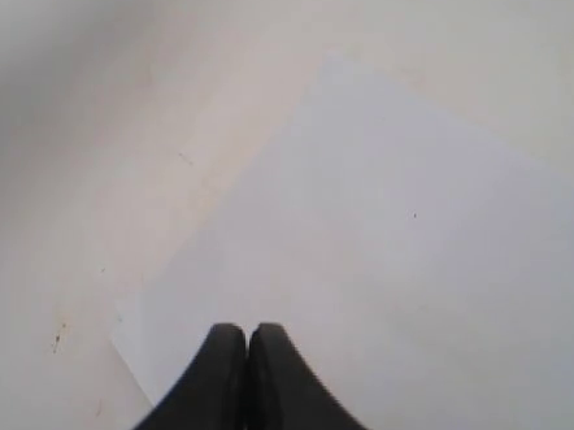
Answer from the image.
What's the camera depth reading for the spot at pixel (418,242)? It's 33.4 centimetres away.
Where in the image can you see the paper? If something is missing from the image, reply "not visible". (447,290)
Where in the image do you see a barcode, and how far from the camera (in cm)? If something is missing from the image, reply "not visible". not visible
